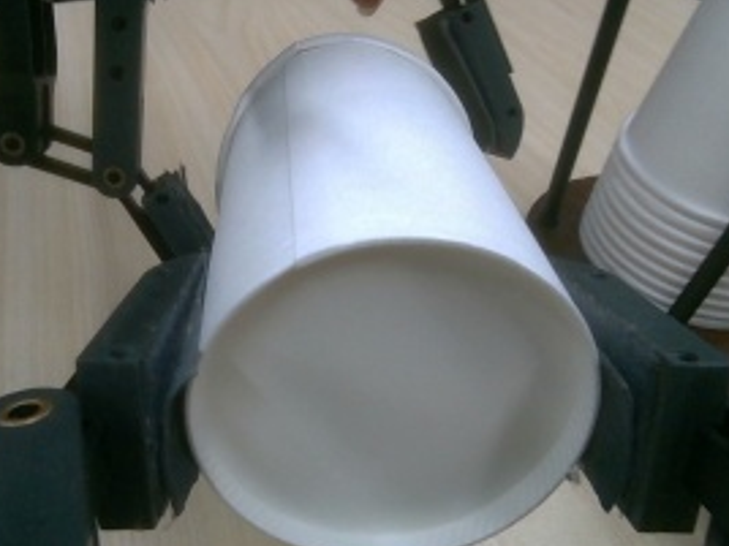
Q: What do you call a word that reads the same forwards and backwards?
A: A palindrome
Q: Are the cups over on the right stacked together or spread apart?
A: They are stacked together, one nested in another.
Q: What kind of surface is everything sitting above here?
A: It's a pale surface with a light wood grain.
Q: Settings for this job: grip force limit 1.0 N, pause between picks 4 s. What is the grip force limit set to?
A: 1.0 N
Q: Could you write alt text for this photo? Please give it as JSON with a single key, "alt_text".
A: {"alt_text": "A white paper cup held between dark gripper jaws, with a stack of white cups to the right"}
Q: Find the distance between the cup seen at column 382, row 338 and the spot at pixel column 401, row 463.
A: Around 19 mm.
